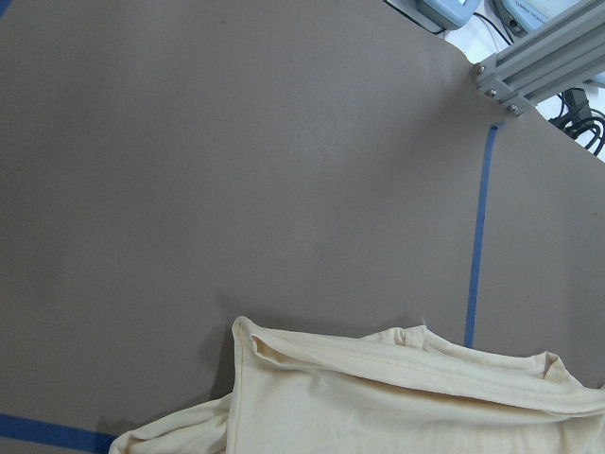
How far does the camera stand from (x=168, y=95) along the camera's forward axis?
29.1 cm

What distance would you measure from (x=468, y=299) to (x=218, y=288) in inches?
8.80

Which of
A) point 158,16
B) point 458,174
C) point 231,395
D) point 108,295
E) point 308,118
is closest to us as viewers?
point 108,295

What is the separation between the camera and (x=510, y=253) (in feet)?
1.387

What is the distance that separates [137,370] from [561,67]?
1.390ft

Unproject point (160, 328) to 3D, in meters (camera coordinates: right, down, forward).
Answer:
(-0.084, 0.058, 0.258)

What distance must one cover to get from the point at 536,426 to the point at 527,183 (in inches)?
9.28

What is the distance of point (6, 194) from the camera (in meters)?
0.235

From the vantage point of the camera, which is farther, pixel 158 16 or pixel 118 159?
pixel 158 16

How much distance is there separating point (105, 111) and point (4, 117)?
0.174 ft

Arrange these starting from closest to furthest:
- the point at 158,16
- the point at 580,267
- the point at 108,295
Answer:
1. the point at 108,295
2. the point at 158,16
3. the point at 580,267

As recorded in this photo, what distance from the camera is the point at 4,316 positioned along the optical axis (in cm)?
22.3

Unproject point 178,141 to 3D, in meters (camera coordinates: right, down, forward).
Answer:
(-0.081, -0.058, 0.287)

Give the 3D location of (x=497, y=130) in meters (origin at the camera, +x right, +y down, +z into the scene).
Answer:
(0.200, -0.101, 0.453)

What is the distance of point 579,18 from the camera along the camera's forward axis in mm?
354

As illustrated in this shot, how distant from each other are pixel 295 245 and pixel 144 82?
0.147 meters

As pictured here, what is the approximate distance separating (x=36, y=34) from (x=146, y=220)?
0.127 metres

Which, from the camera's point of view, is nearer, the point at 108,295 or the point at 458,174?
the point at 108,295

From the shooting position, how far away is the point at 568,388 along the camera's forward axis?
1.368 feet

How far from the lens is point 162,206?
0.897ft

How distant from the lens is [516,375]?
1.263 ft

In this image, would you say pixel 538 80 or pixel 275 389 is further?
pixel 538 80

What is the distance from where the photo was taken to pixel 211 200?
29.0cm
